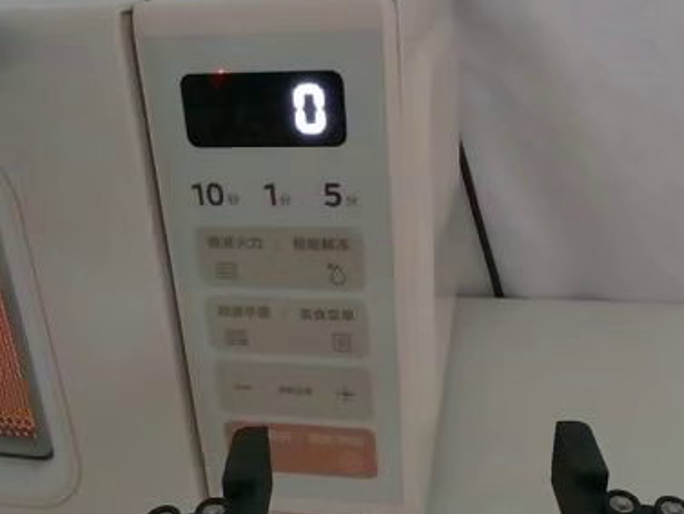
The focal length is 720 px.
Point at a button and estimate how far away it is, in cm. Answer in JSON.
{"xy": [254, 387], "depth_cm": 26.0}
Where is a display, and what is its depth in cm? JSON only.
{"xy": [234, 109], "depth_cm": 22.4}
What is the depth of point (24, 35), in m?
0.228
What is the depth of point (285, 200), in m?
0.232
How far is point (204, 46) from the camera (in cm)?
21.9
